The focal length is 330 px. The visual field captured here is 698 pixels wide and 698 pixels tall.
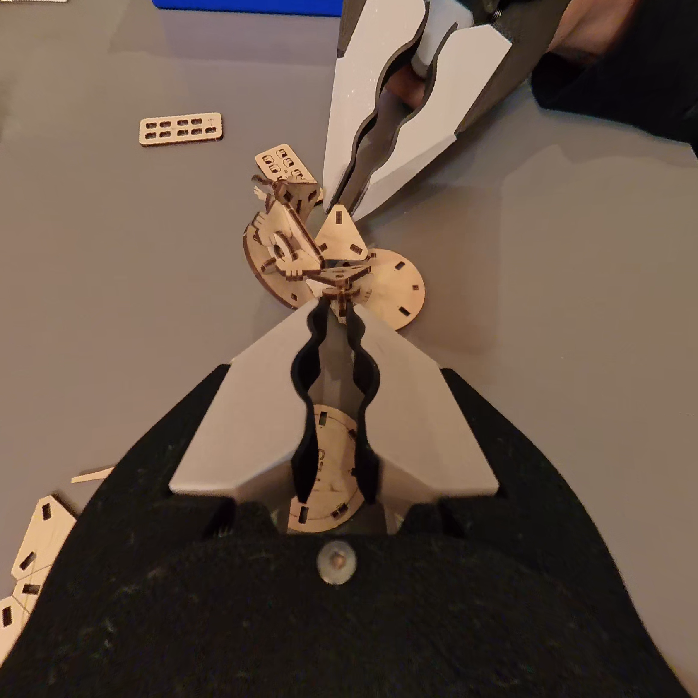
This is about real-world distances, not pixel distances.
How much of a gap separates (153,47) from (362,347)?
319 mm

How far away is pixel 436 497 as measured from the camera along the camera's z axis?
6.5 centimetres

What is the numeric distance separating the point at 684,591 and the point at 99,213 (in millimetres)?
344

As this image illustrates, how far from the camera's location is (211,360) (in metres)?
0.168

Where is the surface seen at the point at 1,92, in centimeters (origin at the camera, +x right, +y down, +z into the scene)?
(-24.9, -18.4, 22.4)

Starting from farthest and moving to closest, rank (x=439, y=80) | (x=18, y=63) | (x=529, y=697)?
(x=18, y=63), (x=439, y=80), (x=529, y=697)

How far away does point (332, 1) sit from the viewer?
26.0 centimetres

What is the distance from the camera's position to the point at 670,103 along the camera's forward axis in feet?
0.724

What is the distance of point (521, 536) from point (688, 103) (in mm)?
318

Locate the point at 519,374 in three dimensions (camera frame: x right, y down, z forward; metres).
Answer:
(0.087, 0.012, 0.173)

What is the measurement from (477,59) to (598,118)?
0.171 metres

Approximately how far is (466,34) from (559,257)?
0.125 meters

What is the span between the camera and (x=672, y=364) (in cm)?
17.8

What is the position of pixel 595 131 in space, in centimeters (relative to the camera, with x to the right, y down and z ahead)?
(17.7, -15.7, 23.6)

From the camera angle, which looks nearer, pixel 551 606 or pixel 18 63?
pixel 551 606

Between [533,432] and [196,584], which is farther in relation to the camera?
[533,432]

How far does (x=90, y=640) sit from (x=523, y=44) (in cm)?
22.2

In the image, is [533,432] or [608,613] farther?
[533,432]

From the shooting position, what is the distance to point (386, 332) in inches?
4.36

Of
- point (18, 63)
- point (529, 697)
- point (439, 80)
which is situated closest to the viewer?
point (529, 697)

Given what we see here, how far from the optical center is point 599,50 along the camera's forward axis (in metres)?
0.212

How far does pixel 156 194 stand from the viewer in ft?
0.661

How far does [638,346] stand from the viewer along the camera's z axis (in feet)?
0.594
